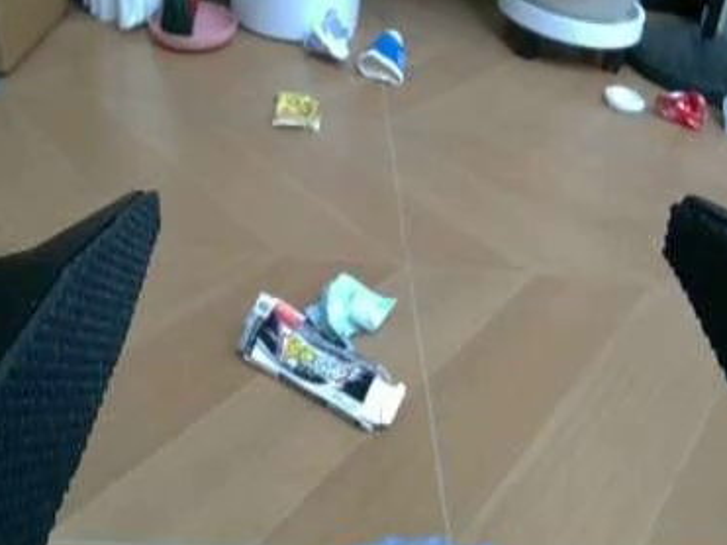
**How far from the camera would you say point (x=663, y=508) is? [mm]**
740 mm

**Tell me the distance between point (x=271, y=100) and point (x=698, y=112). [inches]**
38.6 in

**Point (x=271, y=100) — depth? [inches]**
52.4 in

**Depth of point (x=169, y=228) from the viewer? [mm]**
996 mm

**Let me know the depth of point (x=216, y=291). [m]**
0.907 m

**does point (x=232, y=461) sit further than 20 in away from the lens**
yes

